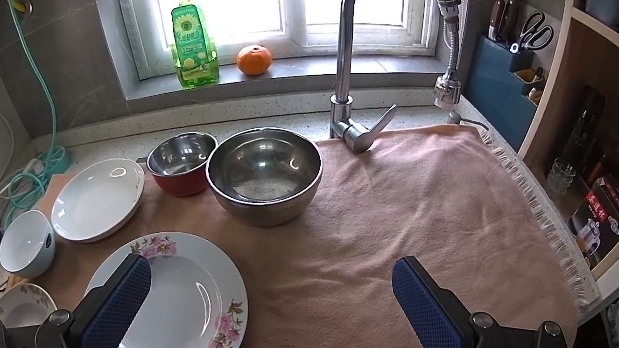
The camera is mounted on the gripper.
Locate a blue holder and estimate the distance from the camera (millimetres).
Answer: x=502, y=83, 454 millimeters
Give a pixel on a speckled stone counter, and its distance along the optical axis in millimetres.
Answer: x=409, y=115, 597 millimeters
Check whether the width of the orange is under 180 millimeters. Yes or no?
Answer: yes
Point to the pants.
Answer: I can't see the pants here.
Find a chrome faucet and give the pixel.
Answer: x=346, y=36
